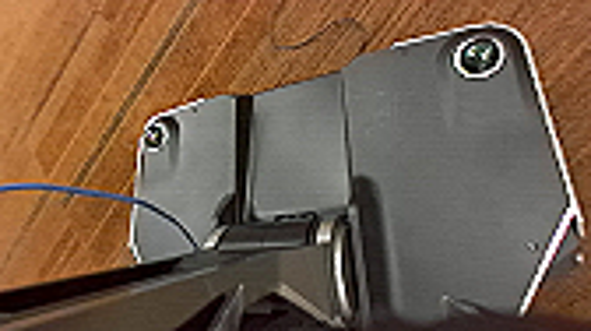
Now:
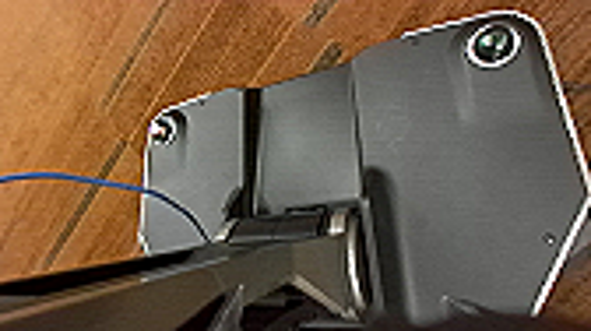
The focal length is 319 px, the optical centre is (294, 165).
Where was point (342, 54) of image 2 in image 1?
[331, 63]
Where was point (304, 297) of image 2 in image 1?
[288, 305]
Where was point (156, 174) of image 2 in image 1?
[148, 181]
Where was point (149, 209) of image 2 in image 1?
[140, 215]
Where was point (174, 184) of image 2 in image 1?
[164, 192]
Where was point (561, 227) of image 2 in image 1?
[543, 235]
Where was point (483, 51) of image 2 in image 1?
[469, 61]
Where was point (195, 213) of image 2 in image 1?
[186, 218]
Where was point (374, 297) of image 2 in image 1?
[360, 304]
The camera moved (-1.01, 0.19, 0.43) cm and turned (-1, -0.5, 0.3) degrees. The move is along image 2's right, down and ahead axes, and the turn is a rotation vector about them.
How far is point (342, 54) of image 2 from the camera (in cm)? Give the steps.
In image 1: (331, 63)
Lens distortion: small
Corrected for the turn = (331, 63) rotated by (1, 0.5, -0.3) degrees = (333, 57)
Disparity in x = 333 − 342 = -9 px, too small to triangulate
Depth ≈ 75.3 cm
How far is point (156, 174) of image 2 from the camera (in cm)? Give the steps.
In image 1: (148, 181)
Lens distortion: small
Corrected for the turn = (148, 181) rotated by (1, 0.5, -0.3) degrees = (152, 176)
Disparity in x = 152 − 156 = -4 px, too small to triangulate
Depth ≈ 59.6 cm
